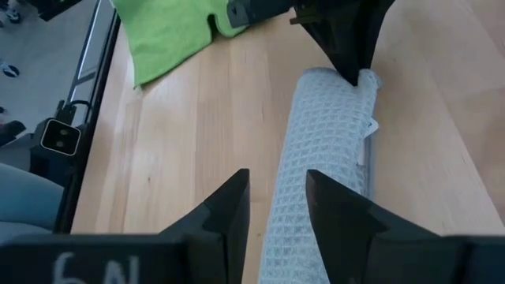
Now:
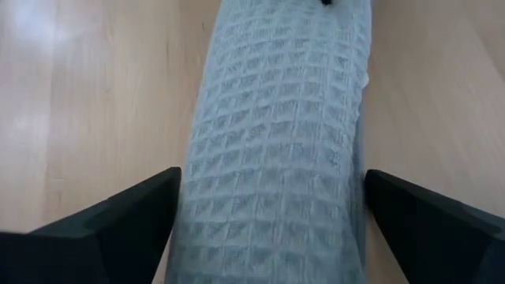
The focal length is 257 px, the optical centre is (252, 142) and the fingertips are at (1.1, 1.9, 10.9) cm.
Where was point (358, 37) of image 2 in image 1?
[365, 107]
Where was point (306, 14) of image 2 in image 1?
[340, 95]
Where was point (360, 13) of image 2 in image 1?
[368, 94]
